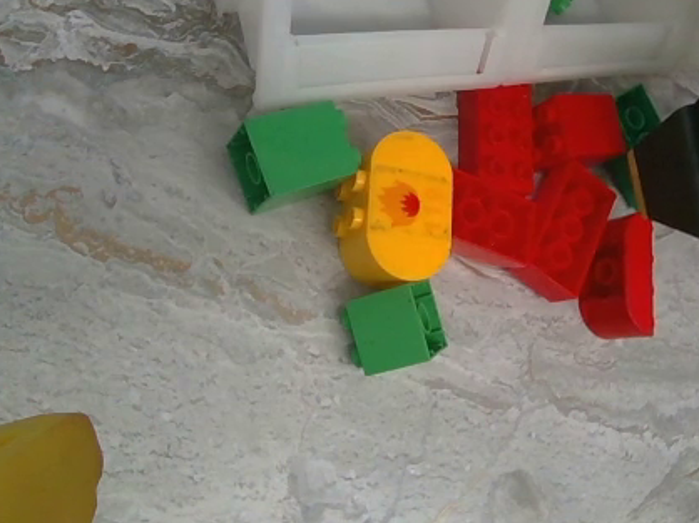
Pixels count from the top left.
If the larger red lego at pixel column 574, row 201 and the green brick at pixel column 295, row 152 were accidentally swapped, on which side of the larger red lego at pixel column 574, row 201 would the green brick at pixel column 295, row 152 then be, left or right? right
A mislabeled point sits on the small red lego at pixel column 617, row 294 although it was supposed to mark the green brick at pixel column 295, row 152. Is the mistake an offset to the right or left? right
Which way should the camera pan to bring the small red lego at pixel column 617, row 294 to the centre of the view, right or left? right
